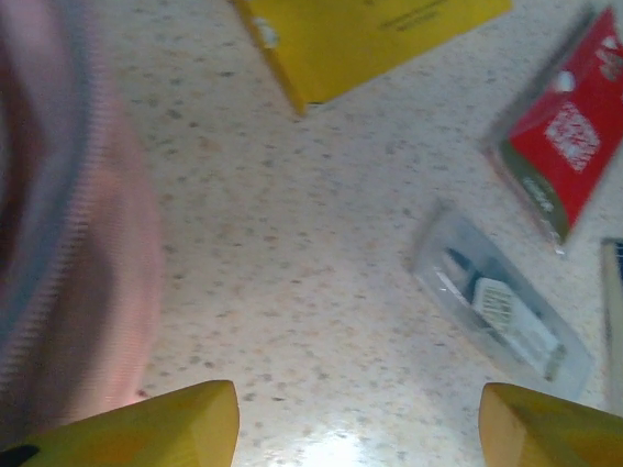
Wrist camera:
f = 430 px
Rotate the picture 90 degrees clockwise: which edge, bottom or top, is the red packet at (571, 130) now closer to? bottom
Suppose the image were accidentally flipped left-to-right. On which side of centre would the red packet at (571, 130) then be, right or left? left
